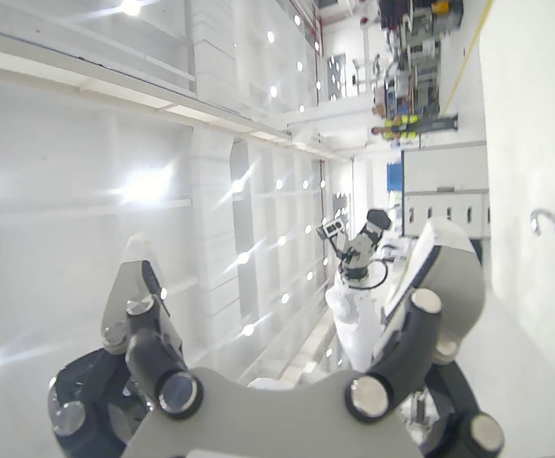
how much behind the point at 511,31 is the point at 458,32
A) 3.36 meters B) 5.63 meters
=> A
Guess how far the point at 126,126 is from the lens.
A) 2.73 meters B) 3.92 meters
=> A
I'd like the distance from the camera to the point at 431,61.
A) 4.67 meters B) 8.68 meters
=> A
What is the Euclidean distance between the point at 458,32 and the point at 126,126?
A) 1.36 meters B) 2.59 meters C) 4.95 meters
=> C
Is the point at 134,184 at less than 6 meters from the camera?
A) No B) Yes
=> B
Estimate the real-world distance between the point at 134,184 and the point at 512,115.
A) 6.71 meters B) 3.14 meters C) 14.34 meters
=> B
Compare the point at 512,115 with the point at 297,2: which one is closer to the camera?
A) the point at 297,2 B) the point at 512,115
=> B
